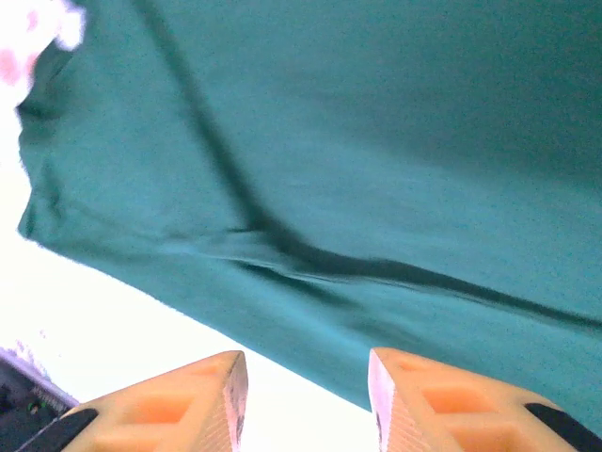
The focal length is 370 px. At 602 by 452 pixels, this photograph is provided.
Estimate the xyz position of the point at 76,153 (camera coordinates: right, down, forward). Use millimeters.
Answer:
(-180, -57, 288)

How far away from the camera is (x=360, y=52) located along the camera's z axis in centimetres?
18.7

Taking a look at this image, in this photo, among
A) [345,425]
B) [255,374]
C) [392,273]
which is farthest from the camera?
[255,374]

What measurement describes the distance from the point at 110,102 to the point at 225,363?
25.2cm

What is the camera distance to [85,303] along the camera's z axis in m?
0.31

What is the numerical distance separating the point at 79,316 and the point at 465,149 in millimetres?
324

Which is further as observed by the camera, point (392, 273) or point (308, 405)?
point (308, 405)

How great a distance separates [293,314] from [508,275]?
0.12 metres

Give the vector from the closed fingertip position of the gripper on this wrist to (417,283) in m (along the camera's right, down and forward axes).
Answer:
(0.057, -0.006, 0.096)

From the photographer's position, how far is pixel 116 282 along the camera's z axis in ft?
0.94

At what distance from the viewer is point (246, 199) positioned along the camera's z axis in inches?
8.88

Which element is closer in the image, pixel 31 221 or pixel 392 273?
pixel 392 273

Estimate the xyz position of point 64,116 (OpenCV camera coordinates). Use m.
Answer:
(-0.190, -0.087, 0.289)

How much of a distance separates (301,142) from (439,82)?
3.03 inches

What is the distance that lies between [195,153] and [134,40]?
0.305 feet

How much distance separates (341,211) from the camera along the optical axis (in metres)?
0.20

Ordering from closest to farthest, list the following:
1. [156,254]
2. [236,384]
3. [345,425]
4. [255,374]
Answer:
[236,384] → [345,425] → [255,374] → [156,254]

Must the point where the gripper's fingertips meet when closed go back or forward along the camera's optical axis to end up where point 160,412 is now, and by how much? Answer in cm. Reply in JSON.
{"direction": "back", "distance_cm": 2.2}

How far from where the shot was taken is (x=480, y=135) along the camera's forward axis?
0.17m

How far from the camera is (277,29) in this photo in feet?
0.67

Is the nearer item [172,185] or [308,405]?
[308,405]

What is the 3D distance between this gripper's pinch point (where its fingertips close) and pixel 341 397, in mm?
139

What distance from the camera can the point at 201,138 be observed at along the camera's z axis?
0.770ft

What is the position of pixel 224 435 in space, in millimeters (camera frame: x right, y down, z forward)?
(-15, 40, 70)

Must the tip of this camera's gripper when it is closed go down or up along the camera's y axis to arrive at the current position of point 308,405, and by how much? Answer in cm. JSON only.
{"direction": "down", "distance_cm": 7.5}

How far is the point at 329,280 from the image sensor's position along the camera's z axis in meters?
0.21

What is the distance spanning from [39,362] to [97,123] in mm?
241
